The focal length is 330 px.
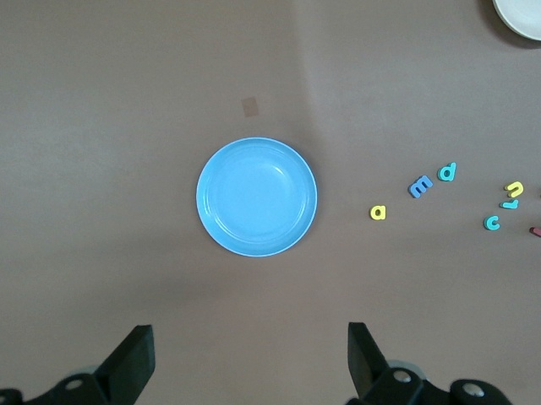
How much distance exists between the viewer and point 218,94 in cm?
54.0

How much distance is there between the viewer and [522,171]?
561 millimetres

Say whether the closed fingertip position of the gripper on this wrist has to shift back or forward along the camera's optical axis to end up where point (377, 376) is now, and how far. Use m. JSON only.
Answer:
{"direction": "back", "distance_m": 0.052}

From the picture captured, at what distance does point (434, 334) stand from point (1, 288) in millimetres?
790

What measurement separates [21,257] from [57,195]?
0.13m

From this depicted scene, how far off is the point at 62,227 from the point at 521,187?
0.80m

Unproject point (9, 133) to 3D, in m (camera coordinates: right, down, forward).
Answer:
(-0.442, -0.122, 0.546)

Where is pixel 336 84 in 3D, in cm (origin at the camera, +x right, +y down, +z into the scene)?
(10.4, -20.1, 53.9)

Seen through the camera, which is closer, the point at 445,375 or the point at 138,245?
the point at 138,245

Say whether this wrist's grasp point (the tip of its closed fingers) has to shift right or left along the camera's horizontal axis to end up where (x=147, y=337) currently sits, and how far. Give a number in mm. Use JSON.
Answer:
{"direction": "left", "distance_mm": 45}

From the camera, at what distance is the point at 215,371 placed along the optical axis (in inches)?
23.88

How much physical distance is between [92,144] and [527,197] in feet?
2.47

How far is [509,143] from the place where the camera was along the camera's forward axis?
0.55m

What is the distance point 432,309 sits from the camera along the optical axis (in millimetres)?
593

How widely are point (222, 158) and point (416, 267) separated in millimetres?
390

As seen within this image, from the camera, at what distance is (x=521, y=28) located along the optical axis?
51.8 cm

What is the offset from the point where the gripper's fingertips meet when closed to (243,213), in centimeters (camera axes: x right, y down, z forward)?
(-4.1, -5.1, 39.6)

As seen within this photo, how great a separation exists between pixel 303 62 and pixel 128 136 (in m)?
0.32

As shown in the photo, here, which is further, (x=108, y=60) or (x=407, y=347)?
(x=407, y=347)

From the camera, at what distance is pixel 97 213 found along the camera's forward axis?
0.56 meters

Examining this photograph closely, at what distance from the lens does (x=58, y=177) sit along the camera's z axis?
1.824ft

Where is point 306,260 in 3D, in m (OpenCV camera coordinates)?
(0.059, 0.096, 0.579)

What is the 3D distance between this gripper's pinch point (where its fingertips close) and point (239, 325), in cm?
46.0

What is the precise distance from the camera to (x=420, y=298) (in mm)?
590
